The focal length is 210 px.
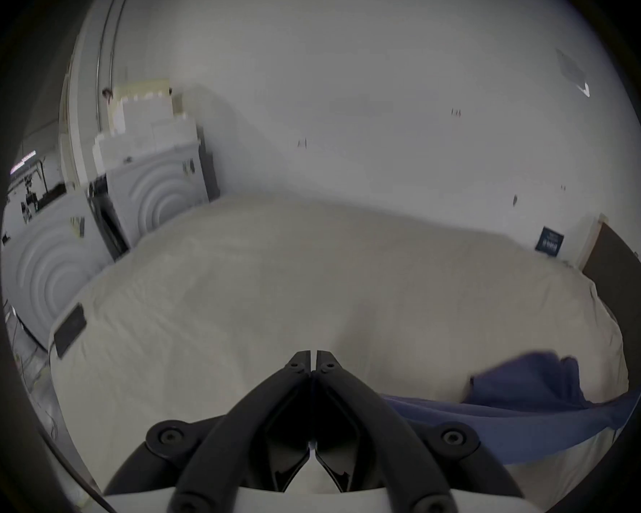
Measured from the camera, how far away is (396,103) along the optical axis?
613 mm

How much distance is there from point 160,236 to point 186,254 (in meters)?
0.253

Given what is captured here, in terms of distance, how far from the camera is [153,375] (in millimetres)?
236

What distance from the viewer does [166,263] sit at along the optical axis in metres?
0.498

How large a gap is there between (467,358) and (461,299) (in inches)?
6.18

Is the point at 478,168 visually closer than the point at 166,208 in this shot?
Yes

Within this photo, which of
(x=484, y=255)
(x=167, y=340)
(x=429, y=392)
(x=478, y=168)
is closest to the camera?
(x=429, y=392)

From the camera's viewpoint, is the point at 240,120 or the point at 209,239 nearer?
the point at 209,239

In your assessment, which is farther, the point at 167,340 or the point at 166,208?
the point at 166,208

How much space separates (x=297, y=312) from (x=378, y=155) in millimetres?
711

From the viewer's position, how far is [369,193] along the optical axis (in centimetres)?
86.9

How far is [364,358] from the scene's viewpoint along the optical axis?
29.4cm

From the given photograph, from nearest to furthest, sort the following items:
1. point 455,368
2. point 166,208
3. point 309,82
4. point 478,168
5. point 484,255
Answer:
point 455,368 → point 484,255 → point 478,168 → point 309,82 → point 166,208

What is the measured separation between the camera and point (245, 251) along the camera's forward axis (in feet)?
1.774

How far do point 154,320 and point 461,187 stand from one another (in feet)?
3.575

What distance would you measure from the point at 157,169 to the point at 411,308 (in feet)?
3.762

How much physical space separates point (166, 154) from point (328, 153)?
0.799 m

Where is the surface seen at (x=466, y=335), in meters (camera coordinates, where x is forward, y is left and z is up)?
(0.313, -0.284, -0.149)

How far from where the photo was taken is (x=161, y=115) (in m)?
0.661

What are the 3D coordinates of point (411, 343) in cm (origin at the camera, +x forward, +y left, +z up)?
(31.3, -16.0, -14.9)

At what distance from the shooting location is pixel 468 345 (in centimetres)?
29.6

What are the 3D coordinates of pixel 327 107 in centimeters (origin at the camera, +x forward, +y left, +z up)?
(72.1, -3.4, 62.8)

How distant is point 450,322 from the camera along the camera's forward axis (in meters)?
0.342
